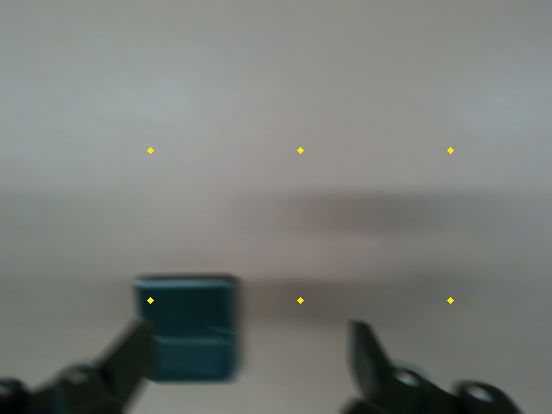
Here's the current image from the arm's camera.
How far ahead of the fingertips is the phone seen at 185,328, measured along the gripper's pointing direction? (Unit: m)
approximately 0.085 m
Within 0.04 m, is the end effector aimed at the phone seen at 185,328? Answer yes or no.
no
